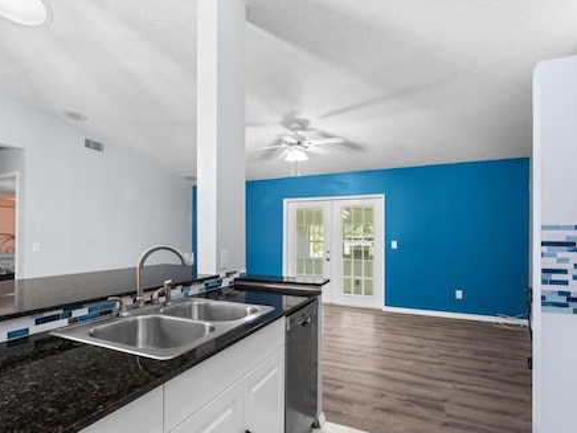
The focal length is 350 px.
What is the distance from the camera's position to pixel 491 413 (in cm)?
257

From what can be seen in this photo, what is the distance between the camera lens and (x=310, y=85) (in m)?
3.31

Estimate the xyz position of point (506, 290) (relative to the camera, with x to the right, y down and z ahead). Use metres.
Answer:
(2.83, 1.01, 5.17)

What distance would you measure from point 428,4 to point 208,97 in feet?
4.72

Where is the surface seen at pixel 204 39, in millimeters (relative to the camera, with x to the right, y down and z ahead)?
(-519, -1058, 2133)

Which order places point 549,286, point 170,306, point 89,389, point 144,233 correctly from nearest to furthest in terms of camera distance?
1. point 89,389
2. point 170,306
3. point 549,286
4. point 144,233

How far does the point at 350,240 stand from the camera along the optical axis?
6.11 meters

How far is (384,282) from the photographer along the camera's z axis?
5.76 metres

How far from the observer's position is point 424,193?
18.5 ft

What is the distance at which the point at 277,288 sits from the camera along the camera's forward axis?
7.76 ft

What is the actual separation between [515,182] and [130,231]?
5.52 m

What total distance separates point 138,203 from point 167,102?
2319mm

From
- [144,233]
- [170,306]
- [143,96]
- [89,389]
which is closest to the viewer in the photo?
[89,389]

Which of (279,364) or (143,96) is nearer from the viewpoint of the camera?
(279,364)

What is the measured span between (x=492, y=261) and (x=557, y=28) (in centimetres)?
337

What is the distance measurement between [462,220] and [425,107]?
2.28 meters

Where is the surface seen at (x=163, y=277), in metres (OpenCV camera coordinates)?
(-0.72, 0.35, 1.92)

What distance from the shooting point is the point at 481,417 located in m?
2.50

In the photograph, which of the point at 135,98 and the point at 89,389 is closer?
the point at 89,389

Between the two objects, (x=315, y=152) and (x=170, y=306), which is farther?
(x=315, y=152)

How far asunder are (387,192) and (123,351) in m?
5.28

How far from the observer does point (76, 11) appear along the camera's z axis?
103 inches

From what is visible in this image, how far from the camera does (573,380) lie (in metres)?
1.85
